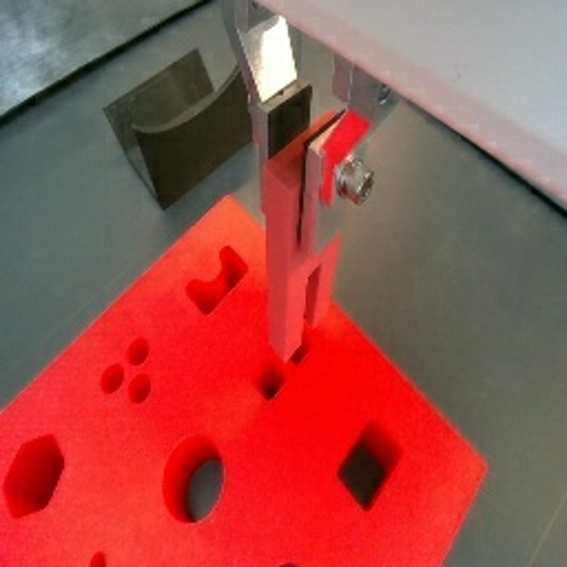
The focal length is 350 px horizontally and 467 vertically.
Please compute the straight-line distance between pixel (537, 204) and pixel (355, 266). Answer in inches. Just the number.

7.4

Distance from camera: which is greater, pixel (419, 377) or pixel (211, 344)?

pixel (419, 377)

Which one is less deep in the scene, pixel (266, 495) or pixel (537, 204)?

pixel (266, 495)

